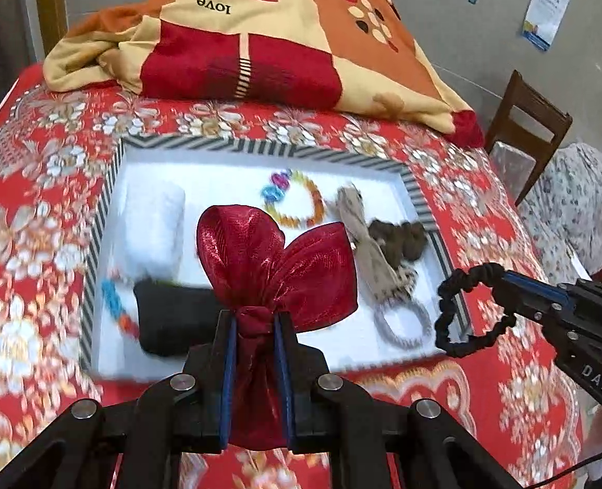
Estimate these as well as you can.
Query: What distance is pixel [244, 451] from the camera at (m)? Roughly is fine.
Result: I'd say 0.20 meters.
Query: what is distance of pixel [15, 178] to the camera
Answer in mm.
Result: The camera is 239 millimeters from pixel [15, 178].
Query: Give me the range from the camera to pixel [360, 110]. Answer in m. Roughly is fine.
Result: Roughly 0.46 meters from the viewpoint.
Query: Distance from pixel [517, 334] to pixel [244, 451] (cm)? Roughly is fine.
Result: Just about 36 centimeters.
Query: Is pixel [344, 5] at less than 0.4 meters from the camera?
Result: no
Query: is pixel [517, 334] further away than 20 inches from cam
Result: no
